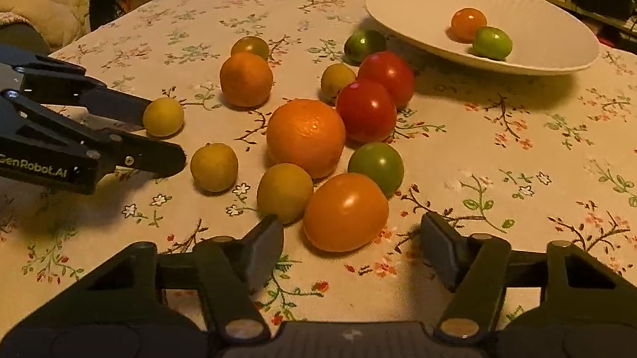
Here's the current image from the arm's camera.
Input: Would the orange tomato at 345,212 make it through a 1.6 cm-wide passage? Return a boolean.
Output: False
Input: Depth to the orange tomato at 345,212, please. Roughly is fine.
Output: 15 cm.
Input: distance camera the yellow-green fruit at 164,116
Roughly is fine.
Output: 21 cm.
